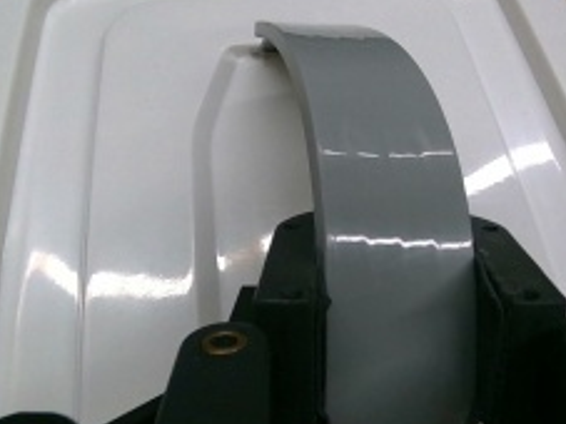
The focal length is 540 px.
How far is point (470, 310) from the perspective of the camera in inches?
3.27

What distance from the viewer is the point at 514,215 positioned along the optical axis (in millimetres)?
180

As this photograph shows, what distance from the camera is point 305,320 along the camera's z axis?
0.251 ft

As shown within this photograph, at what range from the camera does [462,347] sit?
0.082 m
